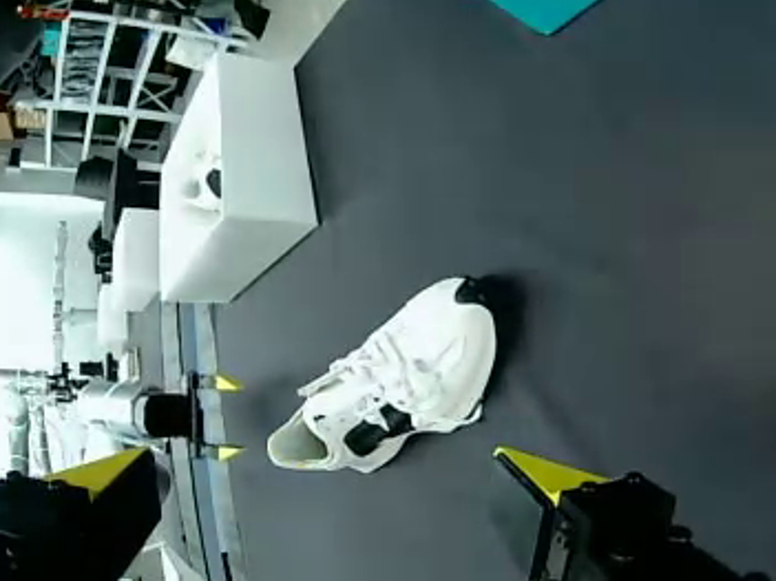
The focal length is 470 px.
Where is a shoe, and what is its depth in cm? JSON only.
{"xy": [416, 378], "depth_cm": 35.0}
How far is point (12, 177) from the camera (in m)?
4.21
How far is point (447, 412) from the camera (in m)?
0.35
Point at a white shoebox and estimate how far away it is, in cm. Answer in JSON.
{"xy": [239, 124], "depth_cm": 62.7}
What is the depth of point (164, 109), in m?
4.10
